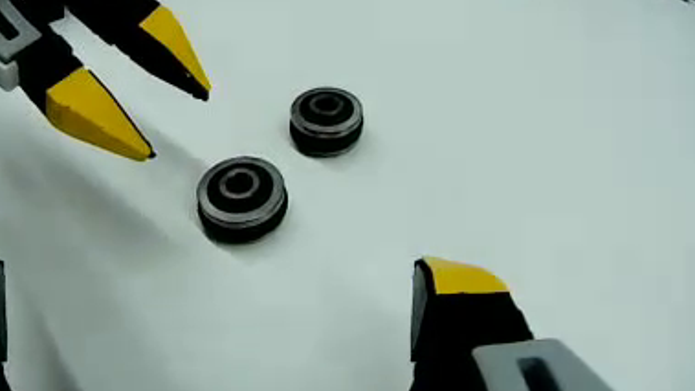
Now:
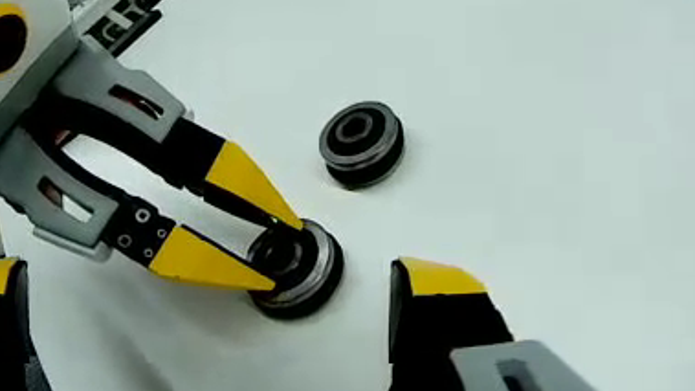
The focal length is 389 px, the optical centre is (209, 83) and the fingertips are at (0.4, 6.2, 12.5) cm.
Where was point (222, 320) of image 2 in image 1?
[153, 219]
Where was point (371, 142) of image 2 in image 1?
[337, 120]
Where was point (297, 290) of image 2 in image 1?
[240, 217]
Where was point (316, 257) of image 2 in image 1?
[268, 197]
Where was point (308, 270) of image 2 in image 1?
[257, 204]
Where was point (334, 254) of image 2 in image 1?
[283, 199]
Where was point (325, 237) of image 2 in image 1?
[279, 183]
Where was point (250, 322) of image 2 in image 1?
[183, 230]
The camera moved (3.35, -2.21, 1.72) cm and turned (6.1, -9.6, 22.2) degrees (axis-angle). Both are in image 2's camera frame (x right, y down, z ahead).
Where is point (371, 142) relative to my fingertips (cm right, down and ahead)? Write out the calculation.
Match in image 1: (337, 120)
Lens distortion: small
Without the rotation = (337, 120) rotated by (-6.1, 9.6, -22.2) degrees = (428, 97)
Parallax in x = 428 − 371 = 57 px
Pixels from centre = 428 − 209 = 219 px
Depth = (focal length × move right − pixels from centre × move ahead) ÷ parallax = (389 × 3.35 − 219 × 1.72) ÷ 57 = (1303.15 − 376.68) ÷ 57 = 926.47 ÷ 57 = 16.3 cm
Right of the camera ≈ 7.3 cm
Down from the camera ≈ 2.6 cm
Offset = (right, down, depth) − fingertips = (7.3, 2.6, 16.3) − (0.4, 6.2, 12.5) = (6.9, -3.6, 3.8) cm
Between the fingers? no
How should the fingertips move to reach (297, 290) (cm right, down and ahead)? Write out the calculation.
Match in image 1: (240, 217)
Lens distortion: too large to triangulate
Depth by eye ≈ 13.1 cm
Right of the camera ≈ 3.4 cm
Down from the camera ≈ 7.9 cm
Offset = (right, down, depth) − fingertips = (3.4, 7.9, 13.1) − (0.4, 6.2, 12.5) = (3.0, 1.7, 0.6) cm
Between the fingers? maybe
